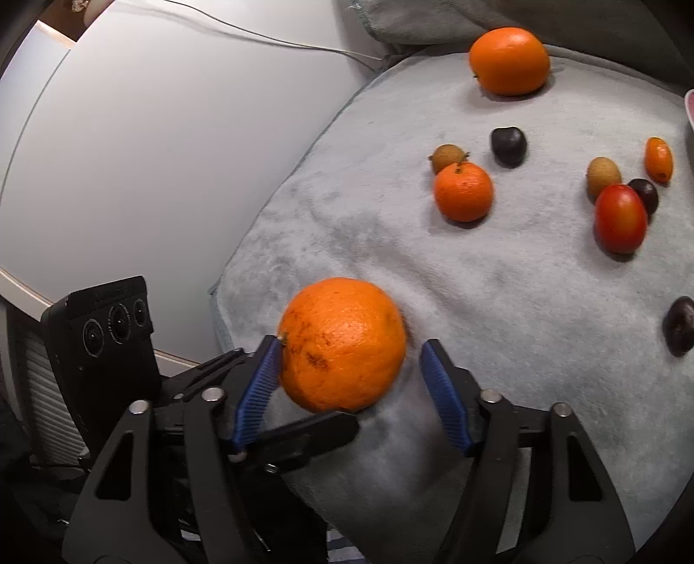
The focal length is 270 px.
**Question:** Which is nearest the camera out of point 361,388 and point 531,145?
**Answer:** point 361,388

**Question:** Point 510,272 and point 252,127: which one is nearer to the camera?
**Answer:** point 510,272

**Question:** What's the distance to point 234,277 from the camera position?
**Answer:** 0.283 metres

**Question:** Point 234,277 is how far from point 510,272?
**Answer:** 0.269 metres

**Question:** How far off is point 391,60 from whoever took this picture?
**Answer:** 0.292 metres

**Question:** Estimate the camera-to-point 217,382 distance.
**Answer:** 0.145 metres

